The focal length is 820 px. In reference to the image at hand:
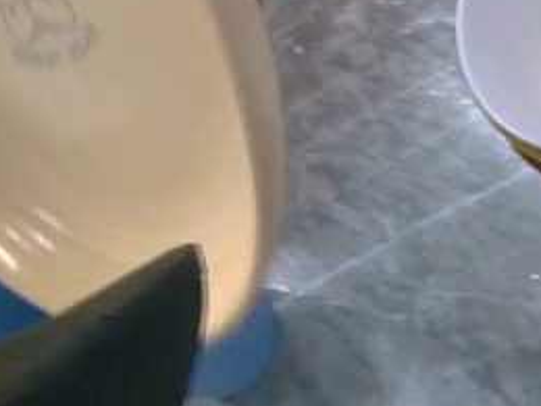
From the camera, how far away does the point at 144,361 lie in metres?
0.120

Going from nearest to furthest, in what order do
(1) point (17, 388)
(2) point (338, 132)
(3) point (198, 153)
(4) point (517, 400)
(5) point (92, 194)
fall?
(1) point (17, 388)
(3) point (198, 153)
(5) point (92, 194)
(4) point (517, 400)
(2) point (338, 132)

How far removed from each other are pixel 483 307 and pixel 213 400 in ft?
0.507

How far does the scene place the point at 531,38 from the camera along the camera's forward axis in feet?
1.007

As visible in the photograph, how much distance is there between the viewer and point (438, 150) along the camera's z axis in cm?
41.2

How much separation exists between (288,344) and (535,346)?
13.0cm

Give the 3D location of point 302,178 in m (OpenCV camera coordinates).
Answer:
(0.019, -0.014, 0.454)

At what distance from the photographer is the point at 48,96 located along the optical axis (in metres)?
0.237

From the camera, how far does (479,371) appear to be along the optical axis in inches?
14.35

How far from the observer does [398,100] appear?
17.11 inches

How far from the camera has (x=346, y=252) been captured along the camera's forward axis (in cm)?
42.3

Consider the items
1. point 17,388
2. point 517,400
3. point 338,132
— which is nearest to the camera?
point 17,388

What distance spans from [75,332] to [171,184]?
0.365 ft

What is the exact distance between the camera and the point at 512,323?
0.363m

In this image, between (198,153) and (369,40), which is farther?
(369,40)

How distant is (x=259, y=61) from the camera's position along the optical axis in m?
0.153

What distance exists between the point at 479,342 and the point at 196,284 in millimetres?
253

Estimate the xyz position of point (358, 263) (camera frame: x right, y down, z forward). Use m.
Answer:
(0.046, 0.031, 0.417)

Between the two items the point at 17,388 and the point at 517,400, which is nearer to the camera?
the point at 17,388

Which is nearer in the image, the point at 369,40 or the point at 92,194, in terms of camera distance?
the point at 92,194

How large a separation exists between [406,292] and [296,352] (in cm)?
6.6

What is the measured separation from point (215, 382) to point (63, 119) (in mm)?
202

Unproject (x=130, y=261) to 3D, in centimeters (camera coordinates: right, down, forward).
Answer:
(-3.8, 1.6, 24.0)
